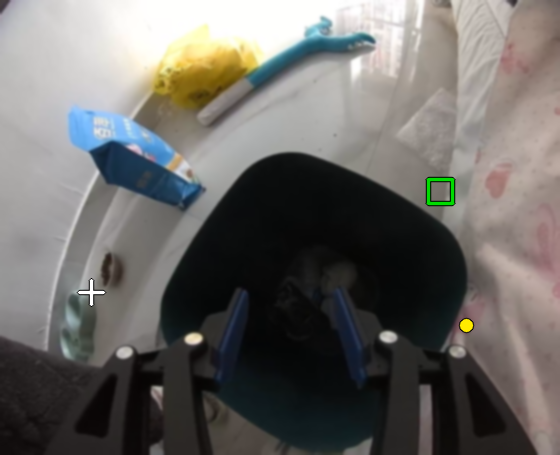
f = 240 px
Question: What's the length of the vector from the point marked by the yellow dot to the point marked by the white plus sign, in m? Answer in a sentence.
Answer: A straight line from the point marked by the yellow dot to the point marked by the white plus sign would be 0.897 m long.

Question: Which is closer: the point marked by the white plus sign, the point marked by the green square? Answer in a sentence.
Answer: Comparing the point marked by the white plus sign and the point marked by the green square, the smaller distance from the camera belongs to the point marked by the green square.

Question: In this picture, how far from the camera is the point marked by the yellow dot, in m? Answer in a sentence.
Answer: The distance from the camera to the point marked by the yellow dot is 0.109 m.

